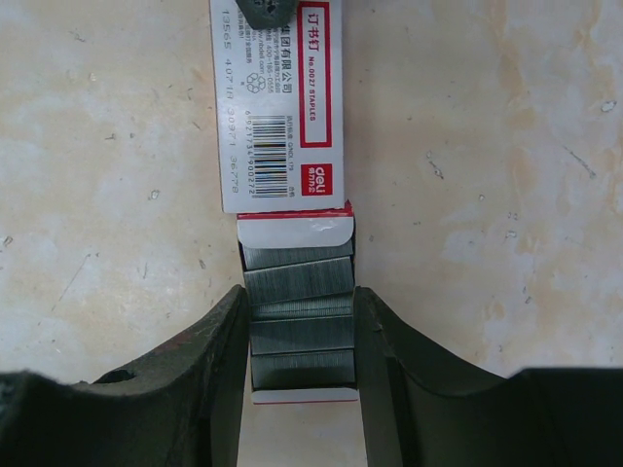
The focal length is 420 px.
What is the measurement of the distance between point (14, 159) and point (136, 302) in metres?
0.060

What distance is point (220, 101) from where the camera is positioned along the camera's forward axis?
0.127 meters

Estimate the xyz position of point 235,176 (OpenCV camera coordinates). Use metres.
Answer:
(-0.024, -0.018, 0.131)

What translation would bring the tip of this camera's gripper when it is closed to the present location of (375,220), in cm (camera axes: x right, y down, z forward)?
(2.5, -2.6, 0.2)

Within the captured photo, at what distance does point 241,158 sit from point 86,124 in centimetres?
5.3

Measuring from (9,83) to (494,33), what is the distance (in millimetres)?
159

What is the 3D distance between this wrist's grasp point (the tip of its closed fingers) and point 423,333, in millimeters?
50

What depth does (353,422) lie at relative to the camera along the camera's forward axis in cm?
16.6

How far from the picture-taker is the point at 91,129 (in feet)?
0.448

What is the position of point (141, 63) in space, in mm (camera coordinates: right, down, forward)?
(-54, -54, 134)

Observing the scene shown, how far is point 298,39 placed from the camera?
0.408 feet

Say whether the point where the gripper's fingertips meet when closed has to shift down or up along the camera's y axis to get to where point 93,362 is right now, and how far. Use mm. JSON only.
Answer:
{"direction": "down", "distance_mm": 25}

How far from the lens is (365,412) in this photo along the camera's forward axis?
10.9 centimetres

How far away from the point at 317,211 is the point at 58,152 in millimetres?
86

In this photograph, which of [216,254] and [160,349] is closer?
[160,349]

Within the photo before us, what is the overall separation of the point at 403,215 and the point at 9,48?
13.8 cm

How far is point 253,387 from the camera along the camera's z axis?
0.485ft

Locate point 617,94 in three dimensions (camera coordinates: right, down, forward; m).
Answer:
(0.112, -0.051, 0.151)

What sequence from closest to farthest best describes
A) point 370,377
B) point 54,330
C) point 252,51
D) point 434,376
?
point 434,376, point 370,377, point 252,51, point 54,330

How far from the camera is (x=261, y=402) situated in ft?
0.485

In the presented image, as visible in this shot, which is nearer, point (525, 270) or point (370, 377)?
point (370, 377)

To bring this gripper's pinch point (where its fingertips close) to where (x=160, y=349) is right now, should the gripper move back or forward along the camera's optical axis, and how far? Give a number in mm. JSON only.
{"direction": "back", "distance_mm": 60}

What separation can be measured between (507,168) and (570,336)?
7.6 centimetres

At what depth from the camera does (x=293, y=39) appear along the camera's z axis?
0.407 ft

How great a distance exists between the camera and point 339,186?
0.437 ft

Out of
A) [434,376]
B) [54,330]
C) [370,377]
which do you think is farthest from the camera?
[54,330]
